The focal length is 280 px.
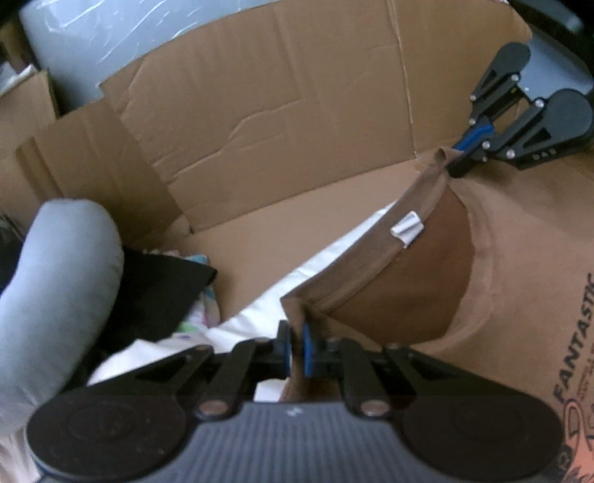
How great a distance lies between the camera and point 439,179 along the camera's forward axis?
233 millimetres

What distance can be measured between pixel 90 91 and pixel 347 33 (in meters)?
0.28

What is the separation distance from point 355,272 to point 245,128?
0.639 feet

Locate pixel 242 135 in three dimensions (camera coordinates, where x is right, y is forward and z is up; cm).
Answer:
(-5.5, 27.7, 13.8)

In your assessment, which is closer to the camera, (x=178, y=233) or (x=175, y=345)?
(x=175, y=345)

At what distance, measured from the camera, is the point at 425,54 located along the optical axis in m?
0.23

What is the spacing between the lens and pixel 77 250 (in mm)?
151

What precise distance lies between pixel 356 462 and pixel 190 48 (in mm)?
308

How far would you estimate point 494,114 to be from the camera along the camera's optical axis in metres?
0.20

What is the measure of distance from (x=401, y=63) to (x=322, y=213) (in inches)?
8.17

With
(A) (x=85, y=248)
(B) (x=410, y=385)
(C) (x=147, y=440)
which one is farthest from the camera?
(A) (x=85, y=248)

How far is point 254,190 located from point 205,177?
2.42 inches

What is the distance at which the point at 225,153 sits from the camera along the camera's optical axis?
286mm

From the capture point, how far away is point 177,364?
8.2cm

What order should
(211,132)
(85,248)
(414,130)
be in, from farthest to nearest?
(414,130) > (211,132) > (85,248)

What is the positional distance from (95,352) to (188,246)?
0.20 meters

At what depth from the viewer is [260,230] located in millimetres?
309

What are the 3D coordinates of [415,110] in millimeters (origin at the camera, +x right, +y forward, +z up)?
(155, 284, 190)

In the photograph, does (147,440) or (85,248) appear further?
(85,248)

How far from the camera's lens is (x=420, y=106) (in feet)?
0.92

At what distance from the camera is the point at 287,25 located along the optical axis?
19.8 cm

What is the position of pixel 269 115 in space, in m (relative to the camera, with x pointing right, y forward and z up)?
(-0.025, 0.267, 0.156)

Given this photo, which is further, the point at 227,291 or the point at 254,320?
the point at 227,291
